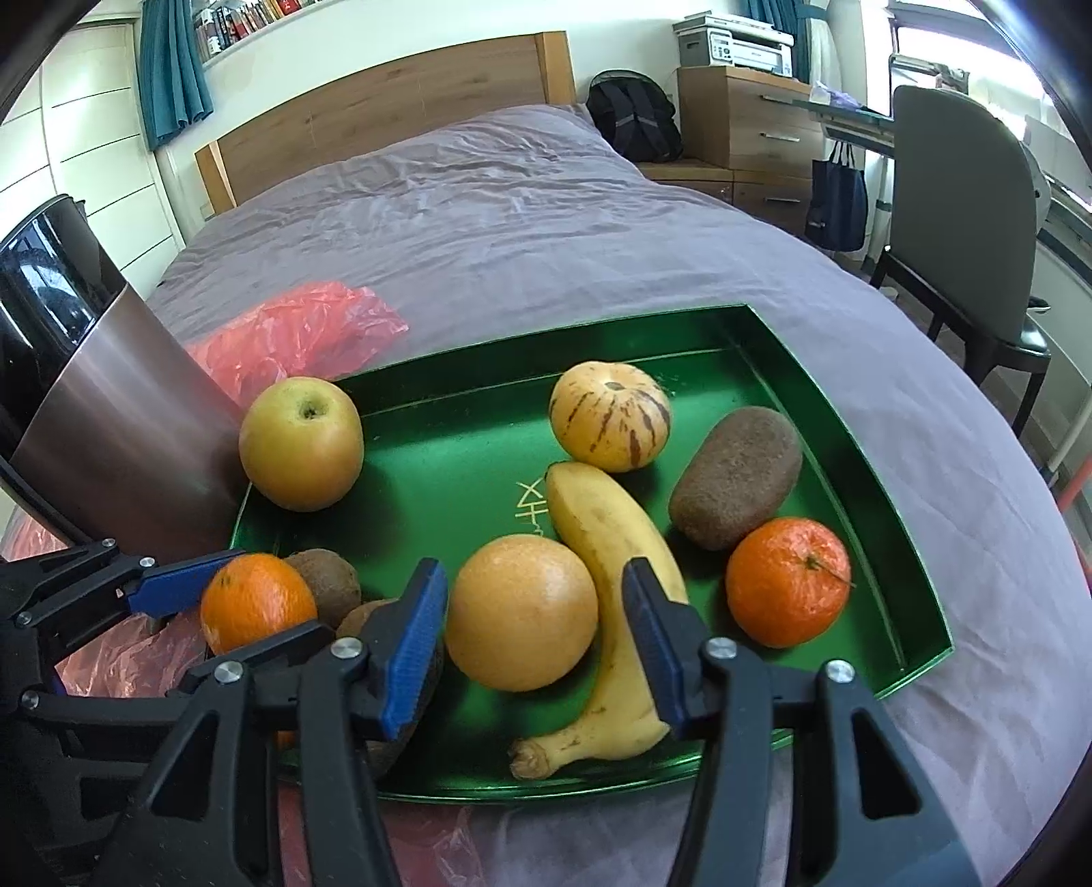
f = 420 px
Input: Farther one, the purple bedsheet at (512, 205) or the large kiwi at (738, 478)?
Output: The purple bedsheet is further.
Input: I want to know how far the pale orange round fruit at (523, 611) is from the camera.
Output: 11 cm.
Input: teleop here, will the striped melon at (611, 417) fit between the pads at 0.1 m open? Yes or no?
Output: Yes
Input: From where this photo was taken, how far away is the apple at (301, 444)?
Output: The camera is 17 cm from the apple at (301, 444).
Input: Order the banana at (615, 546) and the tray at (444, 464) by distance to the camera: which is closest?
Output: The banana is closer.
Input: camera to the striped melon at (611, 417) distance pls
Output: Roughly 16 cm from the viewpoint.
